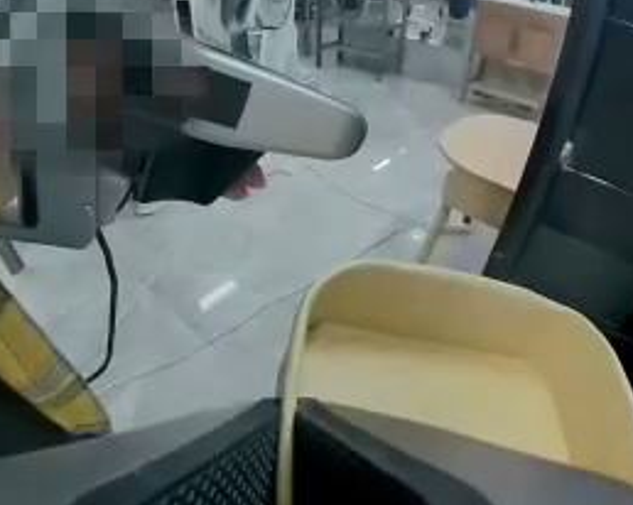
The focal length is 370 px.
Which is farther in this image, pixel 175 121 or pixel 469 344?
pixel 469 344

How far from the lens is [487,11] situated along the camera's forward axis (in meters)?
1.980

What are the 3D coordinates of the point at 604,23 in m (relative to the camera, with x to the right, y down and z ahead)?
(0.289, -0.221, 0.279)

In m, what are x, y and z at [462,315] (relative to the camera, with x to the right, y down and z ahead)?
(0.065, 0.028, 0.160)

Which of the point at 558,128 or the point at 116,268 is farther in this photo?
the point at 116,268

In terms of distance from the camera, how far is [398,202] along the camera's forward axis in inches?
60.07

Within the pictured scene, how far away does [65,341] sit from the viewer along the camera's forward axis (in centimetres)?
93.3

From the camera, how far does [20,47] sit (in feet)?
0.262

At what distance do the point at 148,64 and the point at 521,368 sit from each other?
0.203 metres

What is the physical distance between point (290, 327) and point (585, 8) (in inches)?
36.78

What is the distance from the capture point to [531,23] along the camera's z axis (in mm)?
1845

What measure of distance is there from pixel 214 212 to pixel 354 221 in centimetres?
54.7

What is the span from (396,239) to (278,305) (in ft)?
1.713

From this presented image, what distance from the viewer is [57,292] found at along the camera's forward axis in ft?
3.478

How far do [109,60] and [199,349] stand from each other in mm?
949

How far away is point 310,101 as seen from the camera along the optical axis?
0.415 ft

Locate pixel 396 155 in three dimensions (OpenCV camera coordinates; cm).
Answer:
(41.2, -49.4, 184.5)

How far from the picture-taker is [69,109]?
0.097 meters

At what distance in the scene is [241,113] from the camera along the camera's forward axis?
12.0 cm

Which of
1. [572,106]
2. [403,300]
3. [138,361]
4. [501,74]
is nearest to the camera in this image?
[403,300]

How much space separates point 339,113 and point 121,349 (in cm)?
101.4

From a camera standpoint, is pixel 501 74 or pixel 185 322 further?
pixel 501 74

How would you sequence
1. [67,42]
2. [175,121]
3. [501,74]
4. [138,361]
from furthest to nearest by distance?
[501,74], [138,361], [175,121], [67,42]
